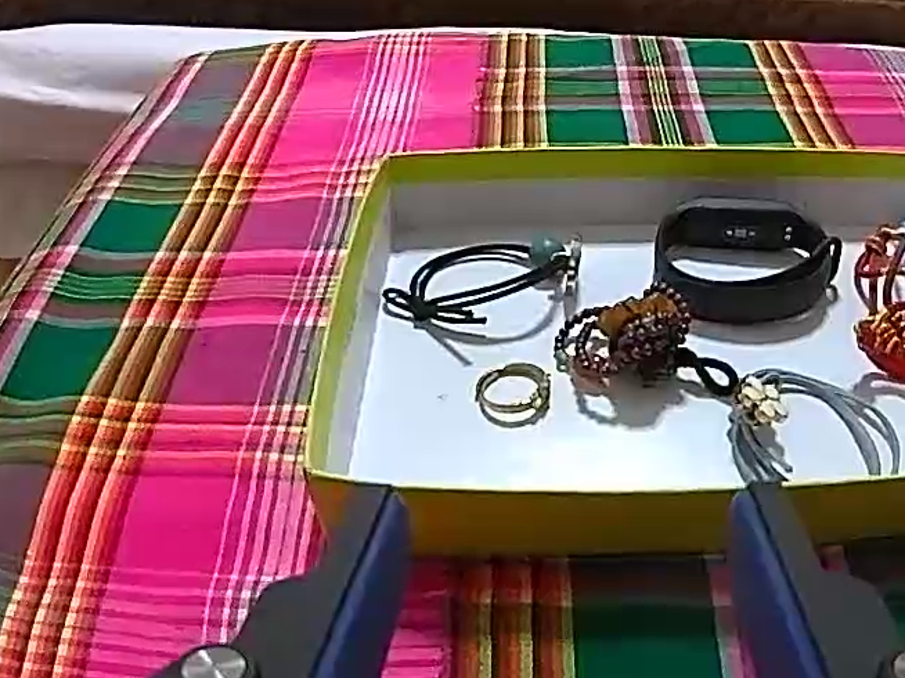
**Question:** Quick check: is the black wristband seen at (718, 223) too wide for fingers that open to 5.8 inches?
**Answer:** no

**Question:** Quick one: is the tray seen at (543, 497) closer to the lens than the black wristband, or farther?
**Answer:** closer

**Question:** Does the black wristband have to shift right or left so it's in the horizontal middle of the photo?
**Answer:** left

**Question:** Can you tell me if the tray seen at (543, 497) is right or left of the black wristband in this shot?
**Answer:** left

